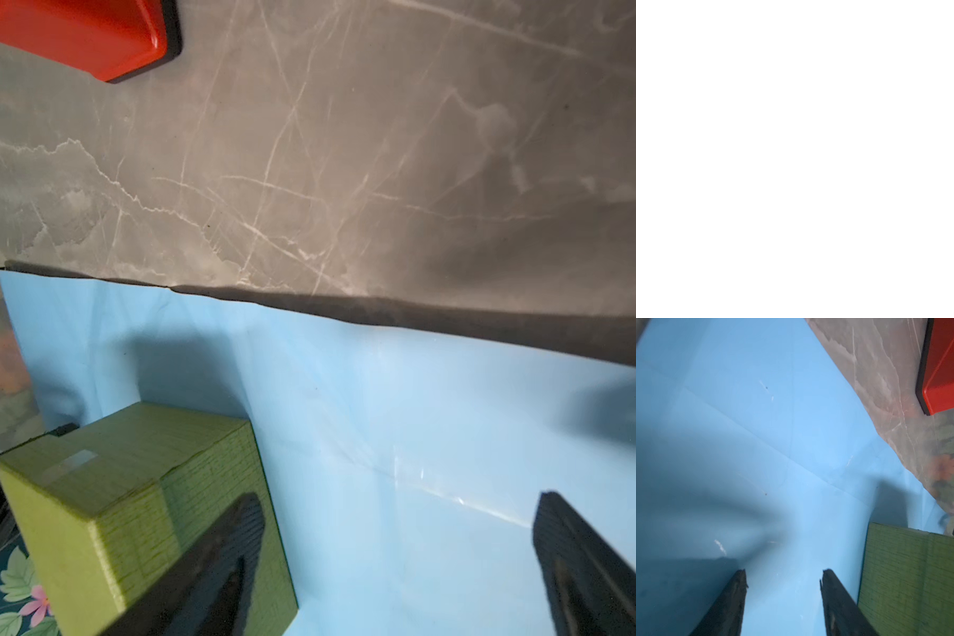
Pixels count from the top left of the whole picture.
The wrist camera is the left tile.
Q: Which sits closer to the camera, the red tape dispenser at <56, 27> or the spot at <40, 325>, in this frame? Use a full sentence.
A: Of the red tape dispenser at <56, 27> and the spot at <40, 325>, the one in front from the camera's view is the red tape dispenser at <56, 27>.
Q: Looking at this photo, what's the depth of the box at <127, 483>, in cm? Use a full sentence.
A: The camera is separated from the box at <127, 483> by 18.3 centimeters.
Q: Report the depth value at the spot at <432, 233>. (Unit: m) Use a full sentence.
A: From where the picture was taken, the spot at <432, 233> is about 0.117 meters away.
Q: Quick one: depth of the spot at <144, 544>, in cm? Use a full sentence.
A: The depth of the spot at <144, 544> is 17.7 centimeters.
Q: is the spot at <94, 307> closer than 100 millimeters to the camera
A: no
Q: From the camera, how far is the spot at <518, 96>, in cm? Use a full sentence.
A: The z-distance from the camera to the spot at <518, 96> is 9.0 centimeters.
